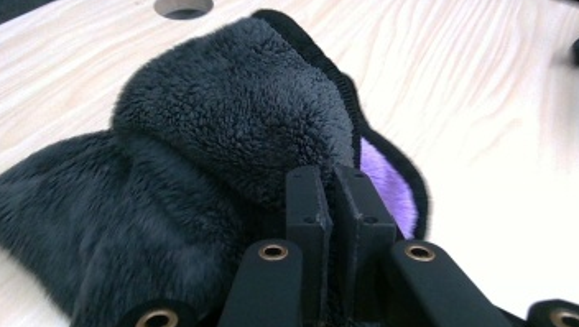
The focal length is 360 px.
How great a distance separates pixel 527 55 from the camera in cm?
30.2

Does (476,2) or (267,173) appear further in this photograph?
(476,2)

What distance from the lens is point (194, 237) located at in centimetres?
12.3

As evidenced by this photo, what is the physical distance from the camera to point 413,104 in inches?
9.96

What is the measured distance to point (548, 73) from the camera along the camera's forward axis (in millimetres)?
288

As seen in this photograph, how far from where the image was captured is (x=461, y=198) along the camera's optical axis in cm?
20.6

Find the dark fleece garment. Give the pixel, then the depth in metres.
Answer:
[216,147], 0.129 metres

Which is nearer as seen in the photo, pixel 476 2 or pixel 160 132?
pixel 160 132

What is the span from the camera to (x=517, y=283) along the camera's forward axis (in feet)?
0.576

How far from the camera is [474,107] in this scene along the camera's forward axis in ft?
0.840

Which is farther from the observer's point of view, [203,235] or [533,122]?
[533,122]

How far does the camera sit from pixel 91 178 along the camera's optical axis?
6.21 inches

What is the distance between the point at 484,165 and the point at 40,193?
0.239 metres

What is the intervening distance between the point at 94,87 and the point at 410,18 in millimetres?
267

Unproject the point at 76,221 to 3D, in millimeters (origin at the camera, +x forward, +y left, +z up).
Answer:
(146, 87, -24)

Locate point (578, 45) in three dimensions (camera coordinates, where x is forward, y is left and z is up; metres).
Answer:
(0.281, -0.229, 0.094)

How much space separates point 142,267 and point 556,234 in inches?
8.35

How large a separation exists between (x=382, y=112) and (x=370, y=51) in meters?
0.070
